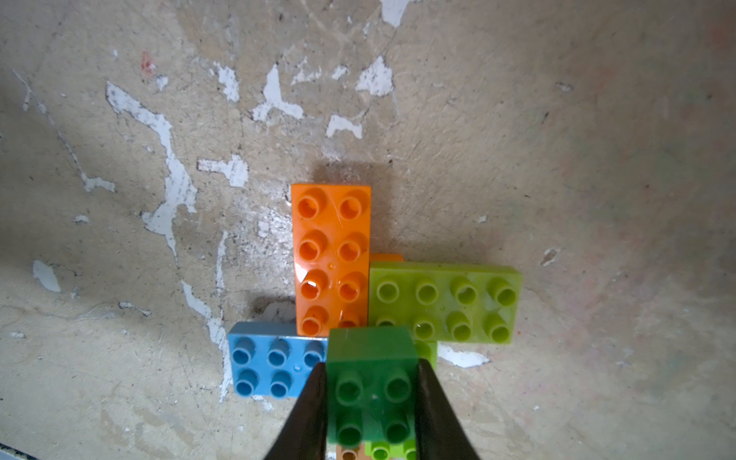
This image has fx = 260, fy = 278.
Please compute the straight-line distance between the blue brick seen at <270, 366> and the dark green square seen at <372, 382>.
2.3 in
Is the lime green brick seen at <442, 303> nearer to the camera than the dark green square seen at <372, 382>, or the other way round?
The dark green square
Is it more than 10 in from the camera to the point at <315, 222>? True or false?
False
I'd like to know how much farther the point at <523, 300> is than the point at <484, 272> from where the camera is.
0.9 in
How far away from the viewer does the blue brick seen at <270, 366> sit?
4.8 in
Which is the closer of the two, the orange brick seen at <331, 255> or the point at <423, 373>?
The point at <423, 373>
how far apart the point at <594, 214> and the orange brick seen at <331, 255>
4.8 in
